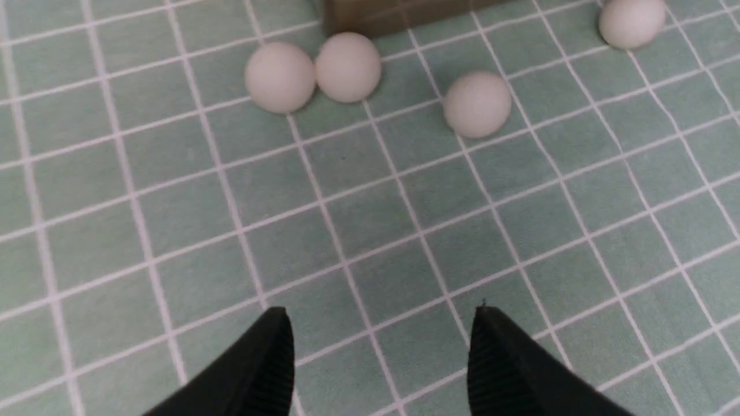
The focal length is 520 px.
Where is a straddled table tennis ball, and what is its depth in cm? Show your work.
Position in the image: (278, 73)
Edges: (245, 78), (315, 78)
Apparent size = 315 - 245 = 70 px
Real size ≈ 3.9 cm
Depth = focal length * real size / apparent size = 520 * 3.9 / 70 = 29.0 cm
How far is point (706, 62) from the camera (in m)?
0.375
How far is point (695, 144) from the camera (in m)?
0.349
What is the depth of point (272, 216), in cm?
29.4
